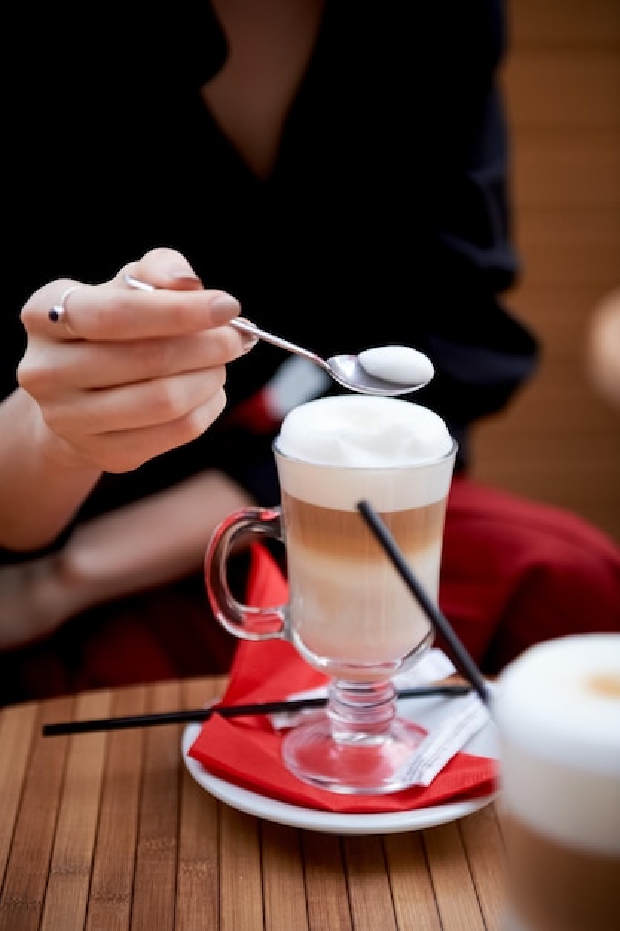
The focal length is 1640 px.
wondering how long the metal spoon is
Reply in plain English. Based on the photo, the length of the metal spoon is estimated at 137 mm.
What's the depth of the glass mug seen at [348, 576] in this frame? Reply in plain English. The distance from the camera to the glass mug seen at [348, 576] is 684 mm.
Next: overall length of the glass mug seen at [348, 576]. Reply in plain English. Along its longest axis, the glass mug seen at [348, 576] measures 167 mm.
Find the real distance, not the image one, between the white saucer seen at [351, 820] and the red napkin seen at [263, 742]. Reply in plain English. The white saucer seen at [351, 820] and the red napkin seen at [263, 742] sit about 77 mm from each other.
is the glass mug seen at [348, 576] thinner than 55 mm across no
The white saucer — depth? Reply in plain English. The white saucer lies at roughly 663 mm from the camera.
Say which is nearer to the lens: the black drinking straw seen at [425, 601] or the red napkin. Reply in plain English. Measured from the camera, the closer of the black drinking straw seen at [425, 601] and the red napkin is the black drinking straw.
